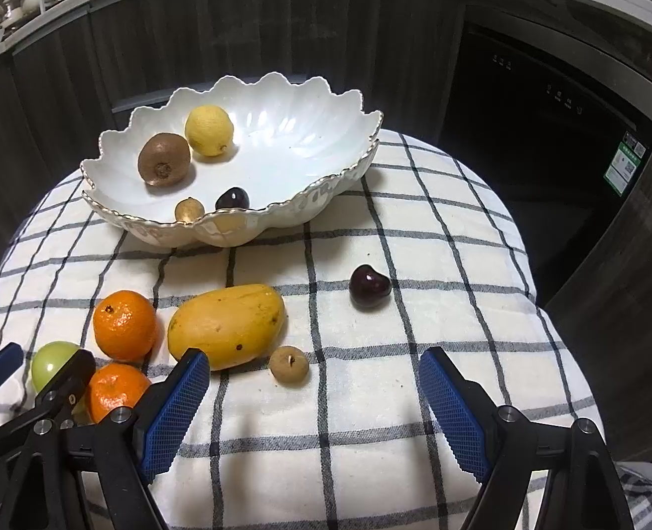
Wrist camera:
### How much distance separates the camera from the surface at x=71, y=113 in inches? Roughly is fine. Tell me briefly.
25 inches.

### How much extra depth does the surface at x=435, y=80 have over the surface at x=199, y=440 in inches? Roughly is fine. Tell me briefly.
About 23 inches further away.

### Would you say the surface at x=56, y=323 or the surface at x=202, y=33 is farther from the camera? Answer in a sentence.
The surface at x=202, y=33 is deeper.

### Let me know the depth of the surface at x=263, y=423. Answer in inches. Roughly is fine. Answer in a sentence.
It's about 6 inches away.

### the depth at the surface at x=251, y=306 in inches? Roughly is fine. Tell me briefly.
Depth: 7 inches.

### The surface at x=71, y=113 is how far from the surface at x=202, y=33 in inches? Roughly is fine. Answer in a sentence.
The distance is about 20 inches.

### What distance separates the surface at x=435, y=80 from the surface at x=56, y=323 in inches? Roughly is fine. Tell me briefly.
Roughly 38 inches.

